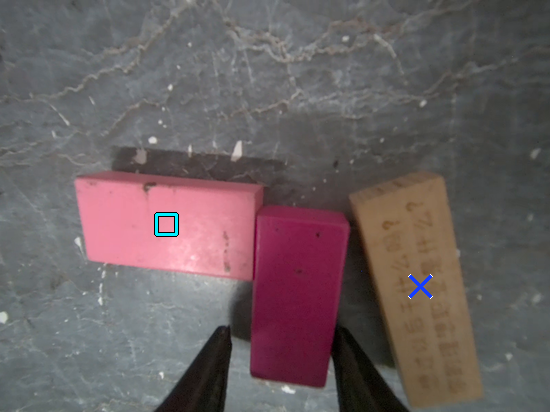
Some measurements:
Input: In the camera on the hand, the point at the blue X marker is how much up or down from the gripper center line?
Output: up by 3.5cm
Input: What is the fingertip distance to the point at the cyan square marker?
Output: 6.3cm
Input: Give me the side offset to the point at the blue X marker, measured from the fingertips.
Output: right by 4.2cm
